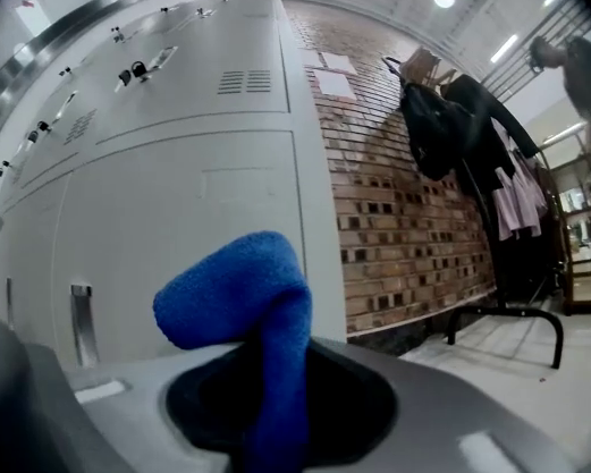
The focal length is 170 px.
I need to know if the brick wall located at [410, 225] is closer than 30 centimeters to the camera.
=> no
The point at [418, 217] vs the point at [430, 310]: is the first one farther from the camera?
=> yes
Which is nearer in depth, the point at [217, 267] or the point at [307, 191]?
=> point at [217, 267]
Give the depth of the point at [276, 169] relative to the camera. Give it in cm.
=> 14.9
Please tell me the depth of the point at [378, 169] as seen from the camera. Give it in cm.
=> 73.8
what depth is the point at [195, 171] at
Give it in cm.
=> 13.8
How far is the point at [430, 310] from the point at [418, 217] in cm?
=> 42.2
